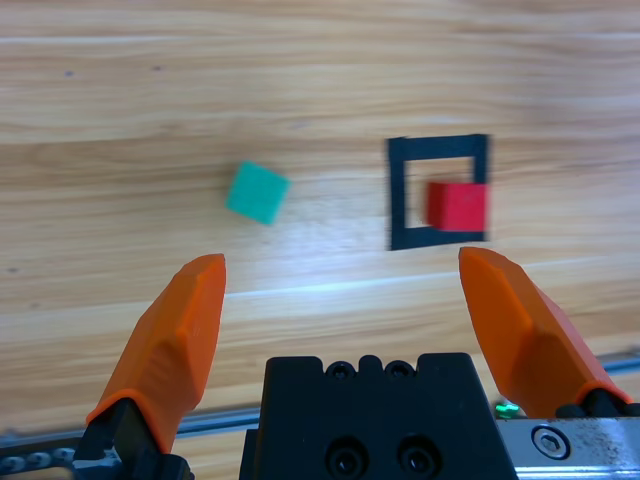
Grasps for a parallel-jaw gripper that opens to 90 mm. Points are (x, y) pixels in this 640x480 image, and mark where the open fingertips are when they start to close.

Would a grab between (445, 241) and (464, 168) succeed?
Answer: Yes

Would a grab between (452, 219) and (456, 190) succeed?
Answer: No

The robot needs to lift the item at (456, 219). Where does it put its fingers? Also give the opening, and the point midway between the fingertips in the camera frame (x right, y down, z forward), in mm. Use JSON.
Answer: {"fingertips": [[414, 233], [480, 175]], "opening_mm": 81, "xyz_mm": [118, -36, 361]}

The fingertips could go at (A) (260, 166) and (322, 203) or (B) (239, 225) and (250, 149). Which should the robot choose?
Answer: B

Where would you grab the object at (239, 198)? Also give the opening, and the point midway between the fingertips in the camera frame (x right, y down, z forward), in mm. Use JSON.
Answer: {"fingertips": [[223, 176], [291, 206]], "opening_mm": 62, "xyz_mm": [-52, -44, 333]}

